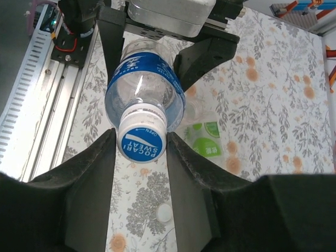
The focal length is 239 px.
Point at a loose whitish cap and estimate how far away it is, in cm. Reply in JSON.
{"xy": [163, 212], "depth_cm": 48.4}
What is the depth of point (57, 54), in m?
0.51
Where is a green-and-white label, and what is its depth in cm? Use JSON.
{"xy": [206, 137], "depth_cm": 49.7}
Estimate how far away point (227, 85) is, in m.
0.62
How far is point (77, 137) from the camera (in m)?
0.48
